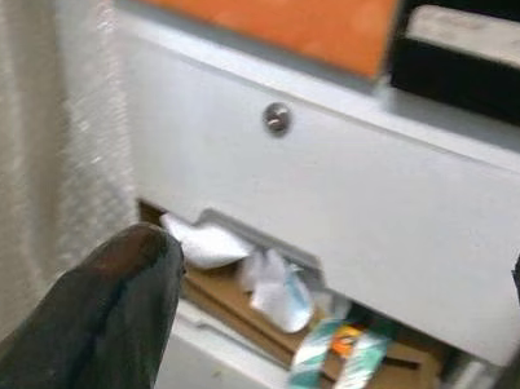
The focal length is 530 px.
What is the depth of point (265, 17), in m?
0.340
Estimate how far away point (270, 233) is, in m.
0.441
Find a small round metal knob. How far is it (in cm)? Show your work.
Position in the image: (274, 120)
Endpoints: (266, 108), (289, 131)
Size in pixels = √((289 − 266)² + (131 − 108)²) = 33 px
Actual size ≈ 2.3 cm
Distance from the camera = focal length × actual size ÷ size in pixels = 530 × 2.3 ÷ 33 = 36.9 cm
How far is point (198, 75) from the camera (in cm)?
38.6
